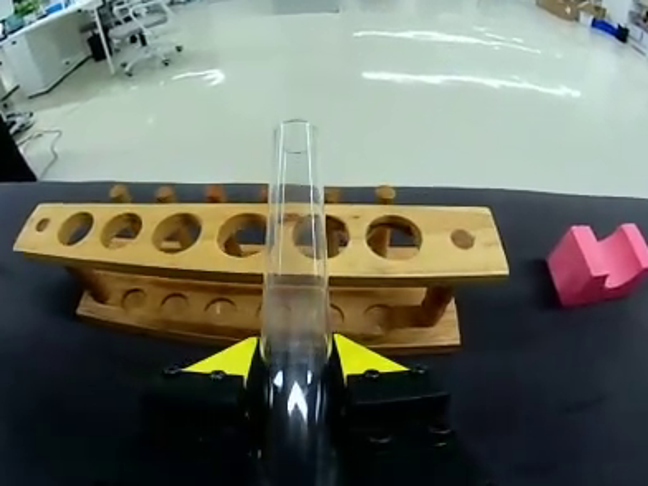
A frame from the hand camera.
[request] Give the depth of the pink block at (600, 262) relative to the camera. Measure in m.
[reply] 0.174 m
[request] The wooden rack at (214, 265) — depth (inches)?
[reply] 5.0 in
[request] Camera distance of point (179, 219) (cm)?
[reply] 14.5 cm
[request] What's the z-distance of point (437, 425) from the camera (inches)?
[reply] 2.8 in
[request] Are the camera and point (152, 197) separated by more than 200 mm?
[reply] yes
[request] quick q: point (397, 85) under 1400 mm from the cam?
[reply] no
